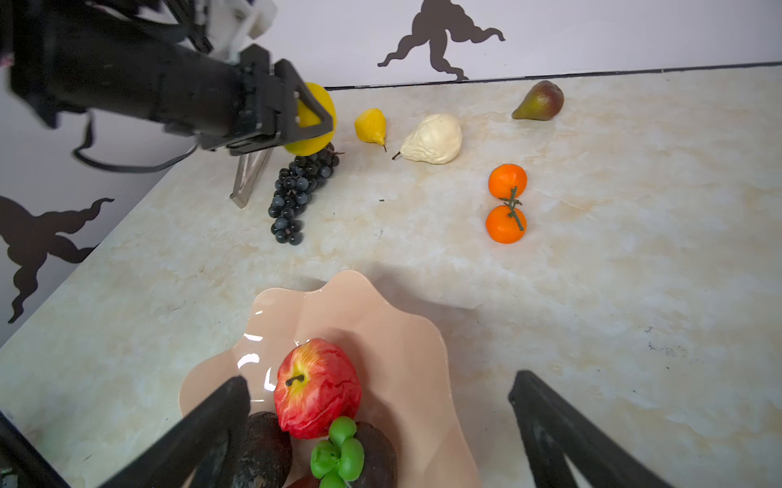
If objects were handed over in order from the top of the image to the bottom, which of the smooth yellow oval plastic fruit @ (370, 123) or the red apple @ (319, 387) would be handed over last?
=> the red apple
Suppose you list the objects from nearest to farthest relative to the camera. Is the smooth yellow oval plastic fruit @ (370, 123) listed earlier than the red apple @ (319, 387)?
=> no
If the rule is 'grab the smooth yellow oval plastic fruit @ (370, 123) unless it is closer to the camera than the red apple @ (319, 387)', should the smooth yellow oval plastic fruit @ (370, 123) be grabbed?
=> yes
